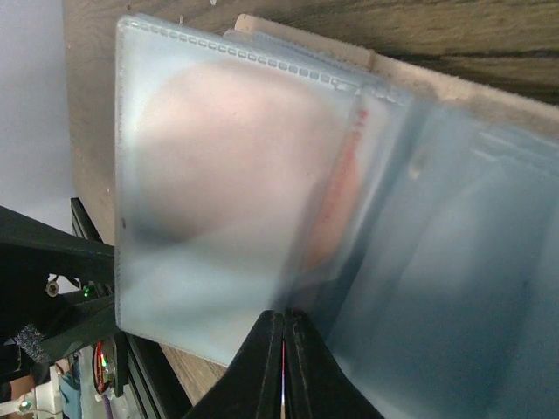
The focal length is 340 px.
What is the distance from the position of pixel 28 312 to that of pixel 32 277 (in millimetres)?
12

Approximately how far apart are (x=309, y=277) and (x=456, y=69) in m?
0.06

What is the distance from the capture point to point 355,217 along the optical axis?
75 millimetres

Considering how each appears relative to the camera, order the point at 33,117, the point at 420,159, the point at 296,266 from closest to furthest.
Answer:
the point at 420,159
the point at 296,266
the point at 33,117

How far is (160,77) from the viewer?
75mm

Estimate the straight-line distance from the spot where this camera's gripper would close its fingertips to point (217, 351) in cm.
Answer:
2.6

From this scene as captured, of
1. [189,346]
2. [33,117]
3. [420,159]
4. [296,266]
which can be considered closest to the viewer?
[420,159]

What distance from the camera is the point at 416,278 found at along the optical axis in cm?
6.7

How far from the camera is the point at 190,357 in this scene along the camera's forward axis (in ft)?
0.60

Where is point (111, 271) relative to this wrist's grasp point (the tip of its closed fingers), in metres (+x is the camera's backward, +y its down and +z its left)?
(-0.010, -0.015, 0.053)

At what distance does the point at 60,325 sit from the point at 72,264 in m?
0.04

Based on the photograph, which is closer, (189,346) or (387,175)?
(387,175)

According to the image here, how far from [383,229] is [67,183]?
659mm

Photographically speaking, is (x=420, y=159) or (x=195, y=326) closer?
(x=420, y=159)

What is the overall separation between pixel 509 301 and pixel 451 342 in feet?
0.05

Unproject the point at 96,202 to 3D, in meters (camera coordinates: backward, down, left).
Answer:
(-0.378, -0.007, 0.202)

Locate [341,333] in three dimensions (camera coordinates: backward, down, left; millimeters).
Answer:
(-83, 31, -16)

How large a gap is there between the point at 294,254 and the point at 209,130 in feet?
0.12

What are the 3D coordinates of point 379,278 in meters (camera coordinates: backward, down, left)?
(-0.074, 0.015, -0.022)

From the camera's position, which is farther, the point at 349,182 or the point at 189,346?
the point at 189,346

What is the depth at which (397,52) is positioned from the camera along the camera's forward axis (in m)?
0.07

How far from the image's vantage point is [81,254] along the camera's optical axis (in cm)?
10.3

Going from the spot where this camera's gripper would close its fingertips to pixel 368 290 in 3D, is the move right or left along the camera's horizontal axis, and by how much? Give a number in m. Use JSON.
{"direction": "right", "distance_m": 0.019}

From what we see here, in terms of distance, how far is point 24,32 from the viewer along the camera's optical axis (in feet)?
1.65

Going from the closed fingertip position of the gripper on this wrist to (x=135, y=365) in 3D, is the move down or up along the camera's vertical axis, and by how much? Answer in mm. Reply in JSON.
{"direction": "down", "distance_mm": 99}

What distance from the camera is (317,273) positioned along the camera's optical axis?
0.09 metres

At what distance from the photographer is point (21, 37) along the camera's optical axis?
500mm
